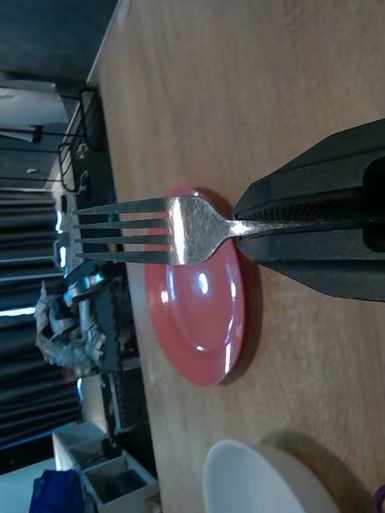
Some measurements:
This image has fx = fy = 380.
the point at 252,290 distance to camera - 32 cm
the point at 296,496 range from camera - 22 cm
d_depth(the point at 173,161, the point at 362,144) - 35 cm
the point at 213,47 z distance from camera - 34 cm
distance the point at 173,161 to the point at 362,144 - 36 cm
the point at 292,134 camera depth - 27 cm
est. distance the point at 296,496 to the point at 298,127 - 23 cm
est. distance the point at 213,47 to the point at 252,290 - 22 cm
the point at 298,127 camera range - 26 cm
